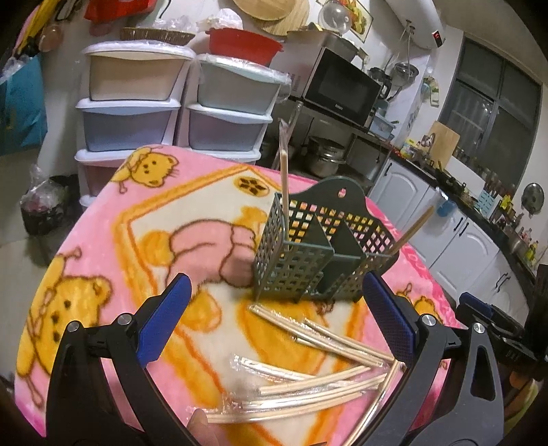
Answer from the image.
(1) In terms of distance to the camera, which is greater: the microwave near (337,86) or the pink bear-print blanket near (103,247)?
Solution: the microwave
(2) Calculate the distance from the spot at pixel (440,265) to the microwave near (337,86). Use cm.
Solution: ~153 centimeters
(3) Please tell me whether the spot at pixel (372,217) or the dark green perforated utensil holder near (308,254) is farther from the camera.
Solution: the spot at pixel (372,217)
